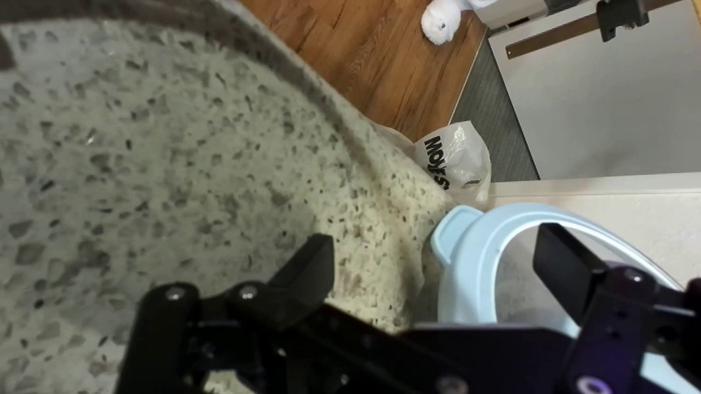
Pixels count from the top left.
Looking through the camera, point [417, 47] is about 1440 mm away.
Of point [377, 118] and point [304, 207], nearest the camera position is point [304, 207].
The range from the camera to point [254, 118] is 137 mm.
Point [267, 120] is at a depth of 140 mm.
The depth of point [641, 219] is 716 mm.
